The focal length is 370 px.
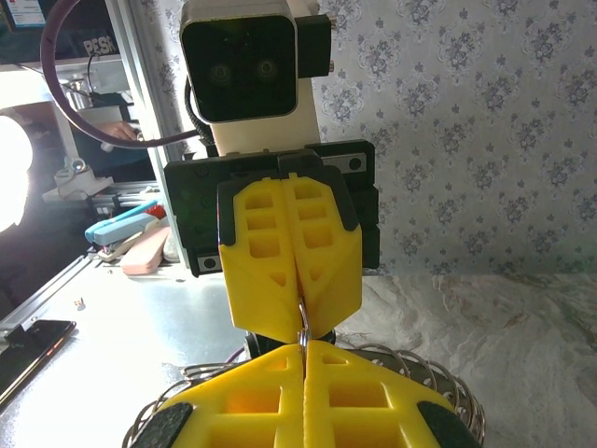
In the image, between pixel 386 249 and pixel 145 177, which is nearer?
pixel 386 249

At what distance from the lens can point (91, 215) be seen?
112.6cm

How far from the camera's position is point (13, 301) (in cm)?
92.1

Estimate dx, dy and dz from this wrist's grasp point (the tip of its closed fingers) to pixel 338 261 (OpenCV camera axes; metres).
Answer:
(0.011, -0.023, 0.025)

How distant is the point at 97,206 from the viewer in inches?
43.81

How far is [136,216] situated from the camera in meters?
0.861

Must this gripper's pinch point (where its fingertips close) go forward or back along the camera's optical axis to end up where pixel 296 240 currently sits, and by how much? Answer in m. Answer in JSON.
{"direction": "forward", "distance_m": 0.032}

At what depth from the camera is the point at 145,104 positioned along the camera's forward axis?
1.948 feet

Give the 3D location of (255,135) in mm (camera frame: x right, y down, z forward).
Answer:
(-22, -43, 179)

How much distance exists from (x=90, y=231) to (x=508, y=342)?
0.839 meters

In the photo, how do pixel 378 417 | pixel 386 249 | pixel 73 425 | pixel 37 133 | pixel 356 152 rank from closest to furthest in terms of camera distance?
1. pixel 378 417
2. pixel 356 152
3. pixel 73 425
4. pixel 386 249
5. pixel 37 133

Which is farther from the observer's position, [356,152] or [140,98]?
[140,98]

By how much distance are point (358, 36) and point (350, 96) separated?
86mm

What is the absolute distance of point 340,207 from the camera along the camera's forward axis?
0.138 metres

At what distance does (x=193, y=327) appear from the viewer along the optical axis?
0.576m

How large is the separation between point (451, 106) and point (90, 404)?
0.663 metres

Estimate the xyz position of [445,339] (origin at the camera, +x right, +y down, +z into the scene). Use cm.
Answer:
(20.2, 16.0, 50.4)

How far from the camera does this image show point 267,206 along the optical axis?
0.145m

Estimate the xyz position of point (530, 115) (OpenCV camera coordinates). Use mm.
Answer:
(356, -168, 556)

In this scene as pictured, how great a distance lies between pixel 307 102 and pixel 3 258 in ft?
3.670

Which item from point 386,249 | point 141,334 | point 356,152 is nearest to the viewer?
point 356,152

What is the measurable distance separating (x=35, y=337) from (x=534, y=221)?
33.57 inches

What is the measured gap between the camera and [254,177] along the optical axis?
16.3cm

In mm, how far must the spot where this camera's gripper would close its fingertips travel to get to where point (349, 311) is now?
38

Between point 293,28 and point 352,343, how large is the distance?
1.502ft

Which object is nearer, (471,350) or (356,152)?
(356,152)

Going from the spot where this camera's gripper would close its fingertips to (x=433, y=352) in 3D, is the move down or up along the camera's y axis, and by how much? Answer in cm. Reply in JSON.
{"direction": "down", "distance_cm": 13.6}
